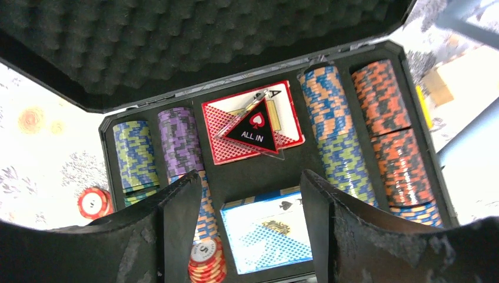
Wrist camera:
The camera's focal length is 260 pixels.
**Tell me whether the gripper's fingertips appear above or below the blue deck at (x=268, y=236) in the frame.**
Above.

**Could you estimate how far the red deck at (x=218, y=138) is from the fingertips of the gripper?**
4.3 in.

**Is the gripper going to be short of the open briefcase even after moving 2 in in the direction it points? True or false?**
True.

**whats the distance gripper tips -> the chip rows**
4.6 in.

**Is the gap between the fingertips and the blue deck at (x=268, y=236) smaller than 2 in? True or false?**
False.

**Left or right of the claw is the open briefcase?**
Left.

